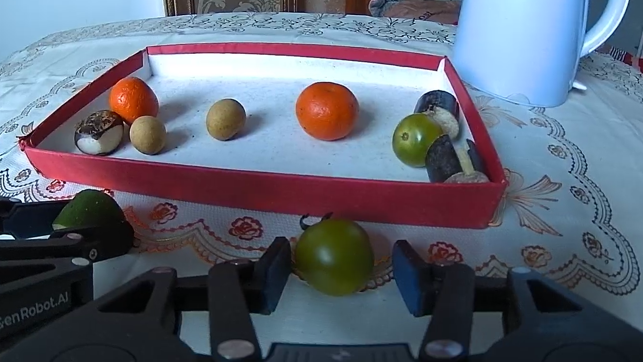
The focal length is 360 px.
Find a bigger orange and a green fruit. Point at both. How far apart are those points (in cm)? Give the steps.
Bigger orange: at (325, 108), depth: about 23.2 cm
Green fruit: at (415, 133), depth: about 21.2 cm
Difference across the image: about 5.8 cm
Depth difference = 23.2 - 21.2 = 2.0 cm
Total distance = sqrt(difference across the image^2 + depth difference^2) = sqrt(5.8^2 + 2.0^2) = 6.1 cm
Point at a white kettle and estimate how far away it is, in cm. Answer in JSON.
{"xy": [520, 45], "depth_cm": 31.0}
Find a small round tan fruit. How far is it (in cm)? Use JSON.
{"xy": [148, 132], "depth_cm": 21.9}
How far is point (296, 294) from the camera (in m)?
0.152
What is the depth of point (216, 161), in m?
0.227
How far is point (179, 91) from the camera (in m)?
0.314
